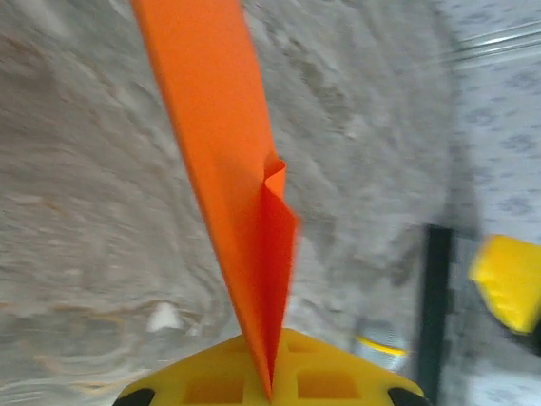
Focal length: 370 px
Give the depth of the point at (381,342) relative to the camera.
Roughly 39.6 centimeters
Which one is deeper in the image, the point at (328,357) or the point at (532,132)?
The point at (532,132)
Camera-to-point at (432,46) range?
Roughly 58.8 centimeters
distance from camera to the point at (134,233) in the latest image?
Roughly 21.3 centimeters
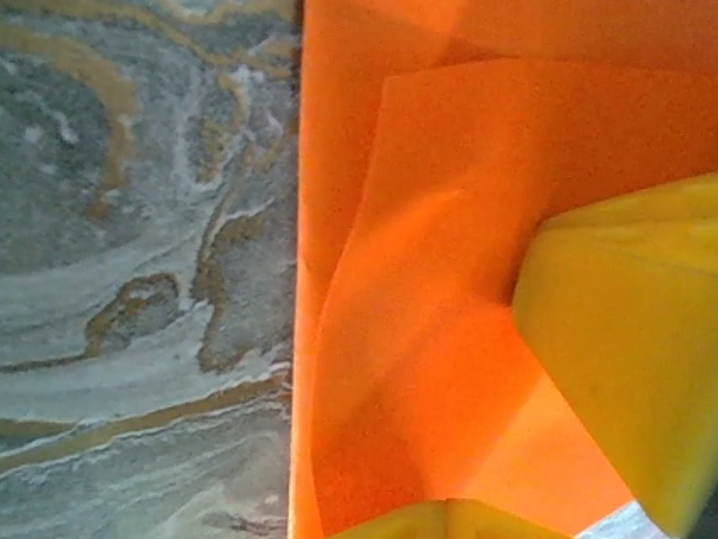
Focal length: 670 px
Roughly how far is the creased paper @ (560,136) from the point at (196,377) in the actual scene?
Roughly 5.6 centimeters
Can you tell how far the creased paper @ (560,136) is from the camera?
Roughly 8.8 centimeters
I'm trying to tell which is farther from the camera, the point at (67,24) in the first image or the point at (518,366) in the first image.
The point at (518,366) in the first image
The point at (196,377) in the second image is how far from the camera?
Roughly 7.5 centimeters
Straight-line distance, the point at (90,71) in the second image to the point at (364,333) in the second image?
Roughly 4.3 centimeters
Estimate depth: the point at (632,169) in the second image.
Roughly 9.8 centimeters
